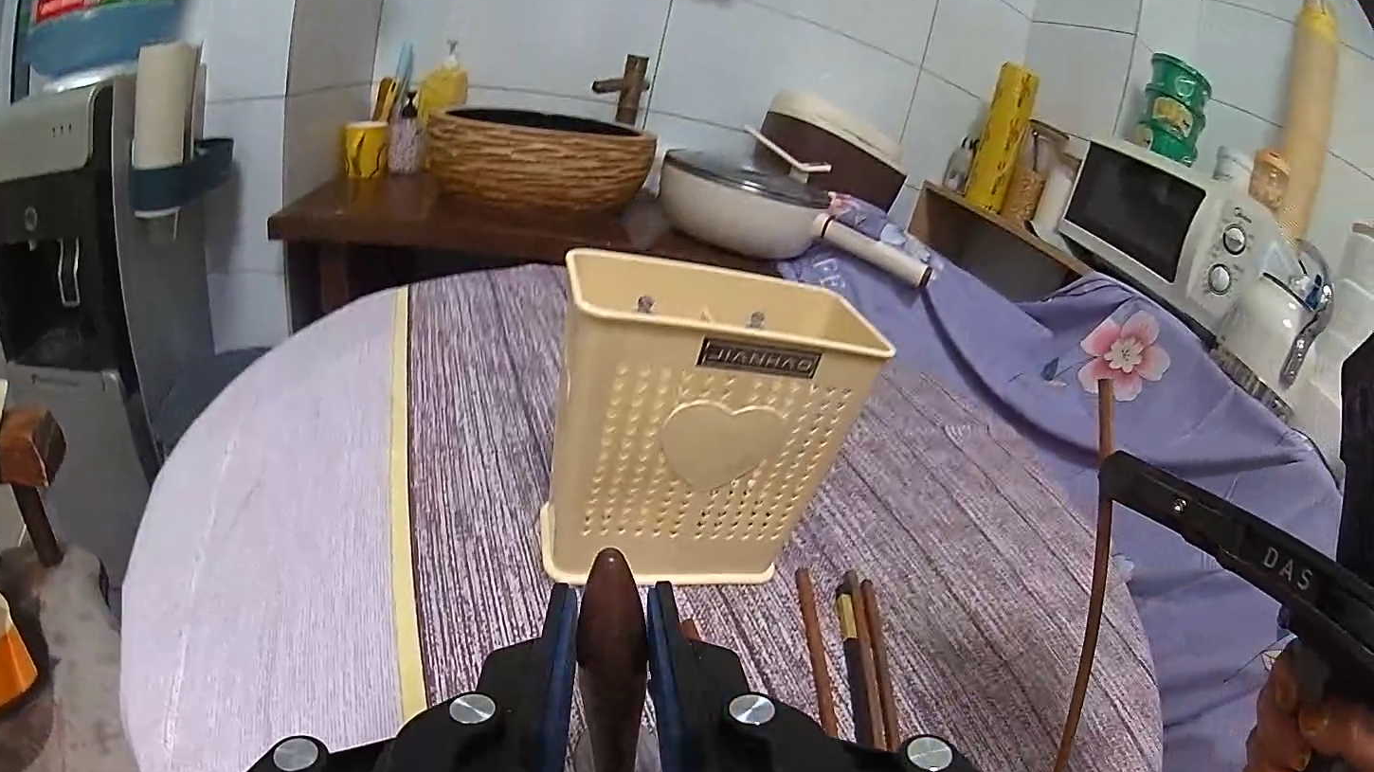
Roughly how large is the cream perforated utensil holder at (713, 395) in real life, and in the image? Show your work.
True size ≈ 16.7 cm
Opposite edges: (702, 583), (733, 271)
Apparent size = √((733 - 702)² + (583 - 271)²) = 314 px
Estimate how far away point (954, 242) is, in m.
1.217
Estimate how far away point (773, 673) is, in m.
0.274
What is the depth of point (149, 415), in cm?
69.1
